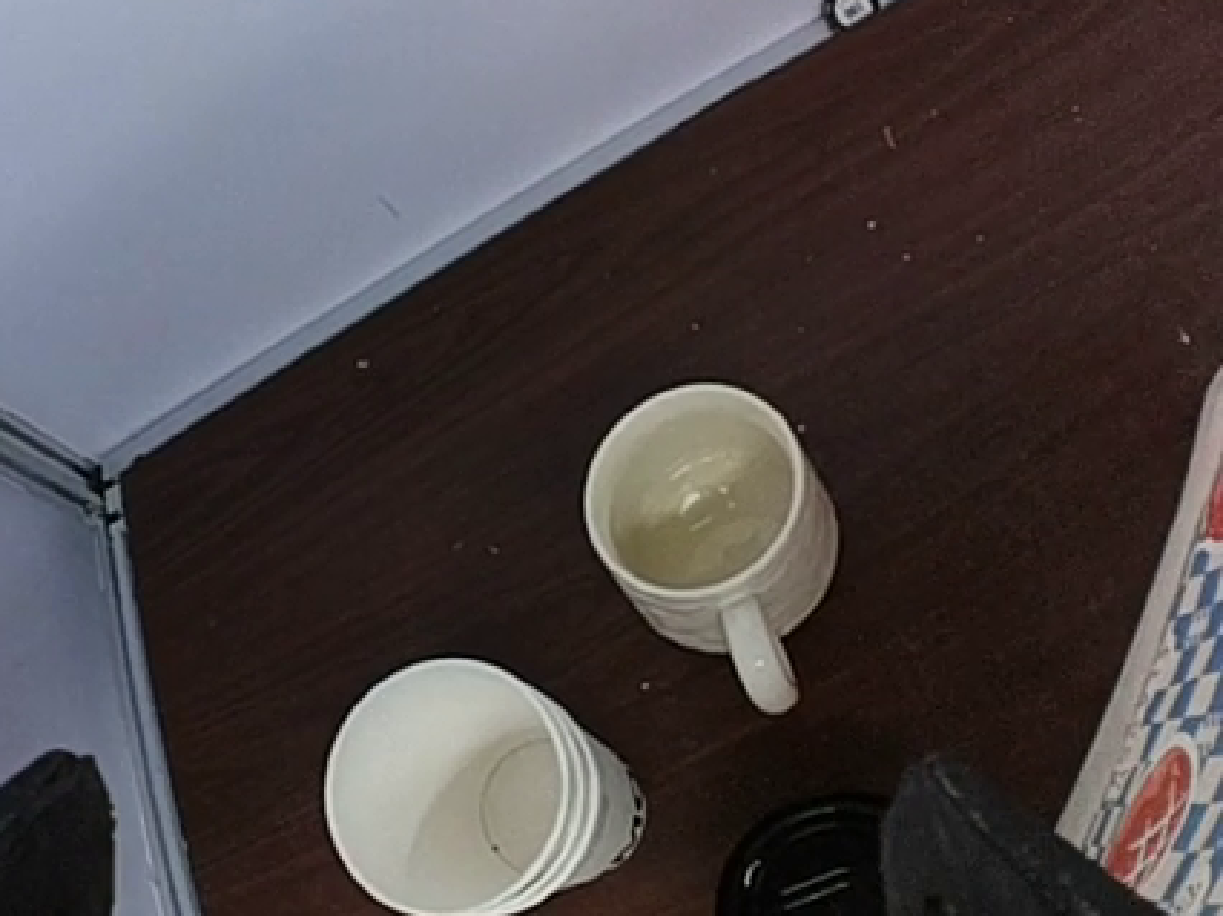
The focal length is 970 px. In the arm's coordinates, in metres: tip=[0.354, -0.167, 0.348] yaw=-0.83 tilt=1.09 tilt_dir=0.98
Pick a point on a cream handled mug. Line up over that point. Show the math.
Cream handled mug: pixel (710, 512)
Spot straight below the gripper: (809, 876)
Offset right in the picture ≈ -0.034 m
Offset up in the picture ≈ 0.175 m
Picture right, in the arm's axes = (cos(yaw), sin(yaw)) = (cos(-0.83), sin(-0.83)) = (0.675, -0.738)
Picture up, in the arm's axes = (-sin(yaw), cos(yaw)) = (0.738, 0.675)
Move = offset right × picture right + offset up × picture up = -0.034 × (0.675, -0.738) + 0.175 × (0.738, 0.675) = (0.106, 0.143) m
Target = tip + move = (0.354, -0.167) + (0.106, 0.143) = (0.460, -0.024) m
Length of the move = √(0.106² + 0.143²) = 0.178 m
Already lined up (within 0.02 m)? 0.178 ≥ 0.02, so no
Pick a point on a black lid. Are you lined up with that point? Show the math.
Black lid: pixel (799, 914)
Spot straight below the gripper: (809, 876)
Offset right in the picture ≈ -0.005 m
Offset up in the picture ≈ -0.014 m
Picture right, in the arm's axes = (cos(yaw), sin(yaw)) = (cos(-0.83), sin(-0.83)) = (0.675, -0.738)
Picture up, in the arm's axes = (-sin(yaw), cos(yaw)) = (0.738, 0.675)
Move = offset right × picture right + offset up × picture up = -0.005 × (0.675, -0.738) + (-0.014) × (0.738, 0.675) = (-0.014, -0.006) m
Target = tip + move = (0.354, -0.167) + (-0.014, -0.006) = (0.340, -0.173) m
Length of the move = √((-0.014)² + (-0.006)²) = 0.015 m
Lined up (within 0.02 m)? 0.015 < 0.02, so yes
